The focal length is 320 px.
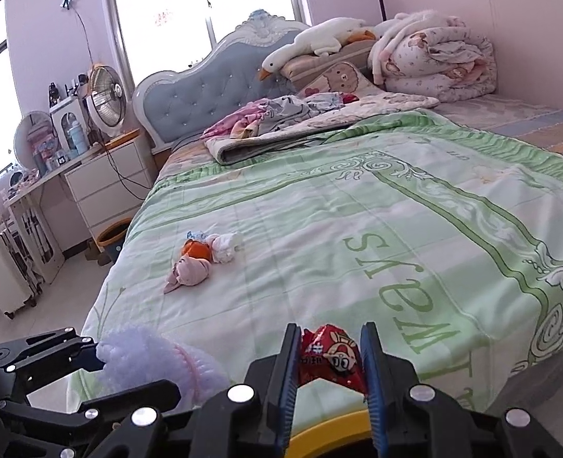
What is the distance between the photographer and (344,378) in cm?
10.6

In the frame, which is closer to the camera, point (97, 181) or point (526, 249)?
point (526, 249)

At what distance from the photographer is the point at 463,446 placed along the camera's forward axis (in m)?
0.050

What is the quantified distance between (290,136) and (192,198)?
430 millimetres

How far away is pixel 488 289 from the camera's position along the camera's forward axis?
0.301 meters

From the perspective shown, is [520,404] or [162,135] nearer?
[520,404]

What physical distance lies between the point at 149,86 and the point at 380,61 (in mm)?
1553

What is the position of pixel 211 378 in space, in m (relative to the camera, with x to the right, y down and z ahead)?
(-0.045, 0.088, 0.175)

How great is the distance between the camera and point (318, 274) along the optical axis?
39.5 centimetres

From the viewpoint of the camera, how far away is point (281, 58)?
6.071ft

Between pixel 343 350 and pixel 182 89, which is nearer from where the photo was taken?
pixel 343 350

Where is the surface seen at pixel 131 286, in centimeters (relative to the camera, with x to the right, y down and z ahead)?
(-25.4, 9.0, 48.7)

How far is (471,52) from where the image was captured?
4.081ft

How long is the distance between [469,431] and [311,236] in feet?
1.410

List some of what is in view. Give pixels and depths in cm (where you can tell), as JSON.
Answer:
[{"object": "plush goose", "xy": [314, 40], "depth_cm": 178.7}, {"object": "fan", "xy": [107, 95], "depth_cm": 177.7}, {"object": "red snack wrapper", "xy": [330, 356], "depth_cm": 10.7}, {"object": "small bin", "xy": [114, 238]}]

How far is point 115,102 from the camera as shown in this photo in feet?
6.111

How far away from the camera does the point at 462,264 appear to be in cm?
33.8

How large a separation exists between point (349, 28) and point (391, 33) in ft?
1.389
